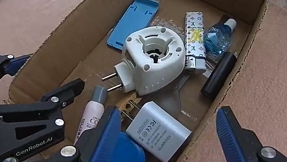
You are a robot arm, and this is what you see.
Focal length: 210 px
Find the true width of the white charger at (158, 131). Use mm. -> about 46 mm
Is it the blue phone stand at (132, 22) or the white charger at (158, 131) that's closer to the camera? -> the white charger
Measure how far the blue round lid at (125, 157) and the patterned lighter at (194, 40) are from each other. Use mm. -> about 139 mm
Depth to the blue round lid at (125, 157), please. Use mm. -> about 172 mm
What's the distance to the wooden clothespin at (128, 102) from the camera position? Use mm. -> about 199 mm
